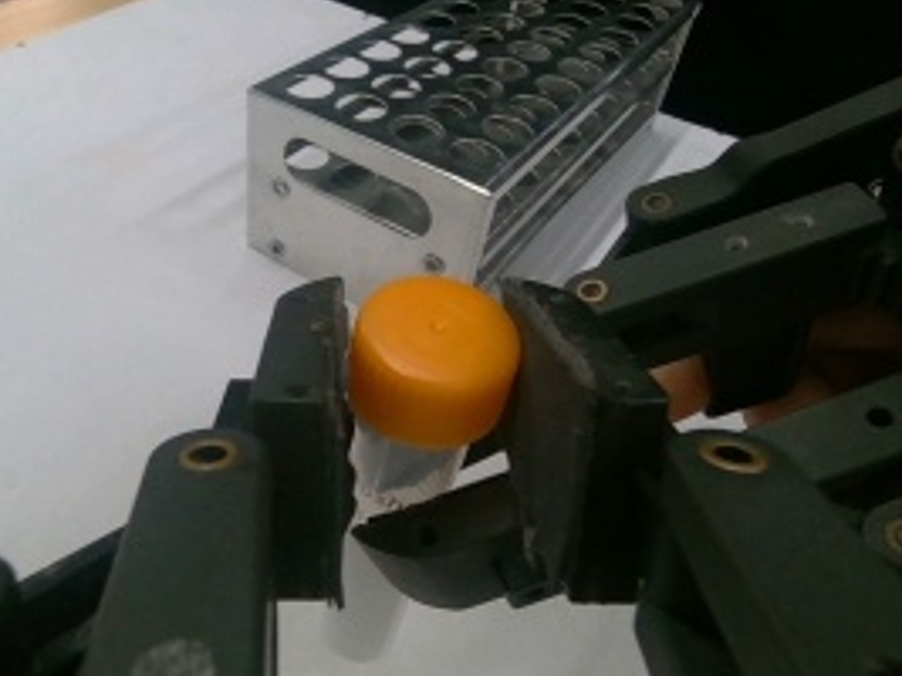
How wide does the orange cap seen at [434, 356] measure in metres? Return JSON.

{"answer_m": 0.021}

